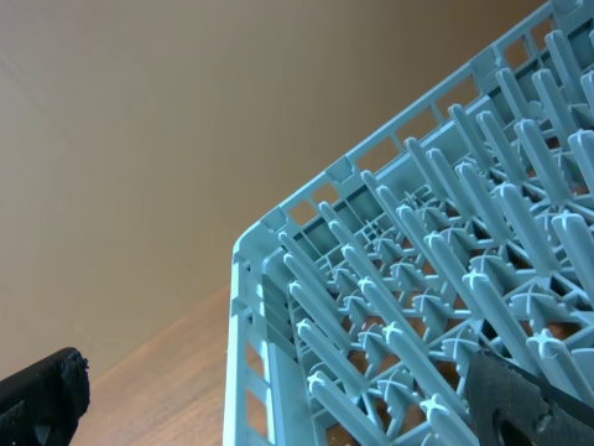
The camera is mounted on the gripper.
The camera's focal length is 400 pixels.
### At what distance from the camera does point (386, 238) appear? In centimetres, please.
about 41.5 cm

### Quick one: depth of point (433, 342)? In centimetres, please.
about 29.5 cm

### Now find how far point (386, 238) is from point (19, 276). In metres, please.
about 0.581 m

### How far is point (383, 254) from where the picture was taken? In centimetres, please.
about 40.2 cm

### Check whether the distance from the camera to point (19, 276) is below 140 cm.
yep

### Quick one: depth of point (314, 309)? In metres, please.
about 0.329 m

